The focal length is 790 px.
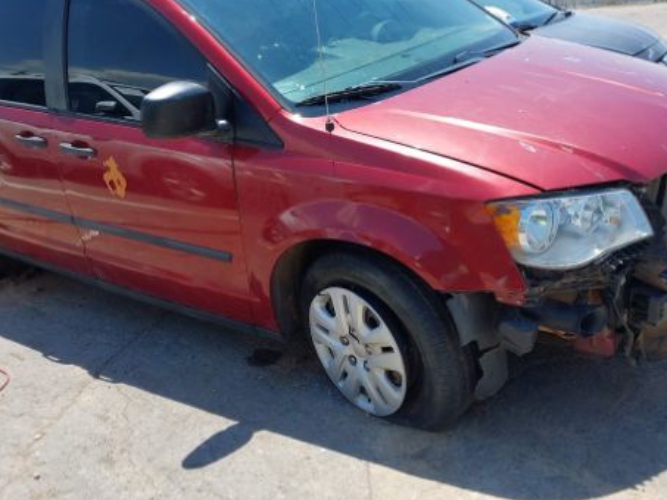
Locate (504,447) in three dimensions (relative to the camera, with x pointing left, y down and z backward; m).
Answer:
(-0.63, 0.73, -2.96)

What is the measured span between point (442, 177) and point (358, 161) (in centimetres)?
33

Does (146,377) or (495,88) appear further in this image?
(146,377)

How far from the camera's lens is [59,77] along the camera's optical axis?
3748 millimetres

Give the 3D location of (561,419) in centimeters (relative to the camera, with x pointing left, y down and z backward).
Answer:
(-87, 65, -306)

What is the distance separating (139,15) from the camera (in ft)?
11.0

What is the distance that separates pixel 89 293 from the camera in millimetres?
4962

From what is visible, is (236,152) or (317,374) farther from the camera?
(317,374)

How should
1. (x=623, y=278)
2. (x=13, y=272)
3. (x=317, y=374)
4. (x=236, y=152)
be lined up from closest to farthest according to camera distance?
(x=623, y=278) → (x=236, y=152) → (x=317, y=374) → (x=13, y=272)

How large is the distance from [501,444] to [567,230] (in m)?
0.91

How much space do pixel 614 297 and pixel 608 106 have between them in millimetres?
781

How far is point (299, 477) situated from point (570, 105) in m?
1.71

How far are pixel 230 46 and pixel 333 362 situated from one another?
134cm

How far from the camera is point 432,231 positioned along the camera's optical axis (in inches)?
104

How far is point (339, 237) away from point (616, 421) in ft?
4.12

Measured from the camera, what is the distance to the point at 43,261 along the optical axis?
451 cm

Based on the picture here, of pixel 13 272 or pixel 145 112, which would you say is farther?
pixel 13 272

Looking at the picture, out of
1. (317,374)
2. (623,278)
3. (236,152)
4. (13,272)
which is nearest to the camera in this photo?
(623,278)

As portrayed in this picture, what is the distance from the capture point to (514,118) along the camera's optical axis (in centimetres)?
282

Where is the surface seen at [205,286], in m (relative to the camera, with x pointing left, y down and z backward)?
(0.57, 0.16, -3.55)

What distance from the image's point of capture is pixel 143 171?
343cm

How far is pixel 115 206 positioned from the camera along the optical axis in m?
3.68

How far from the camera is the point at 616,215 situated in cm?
259
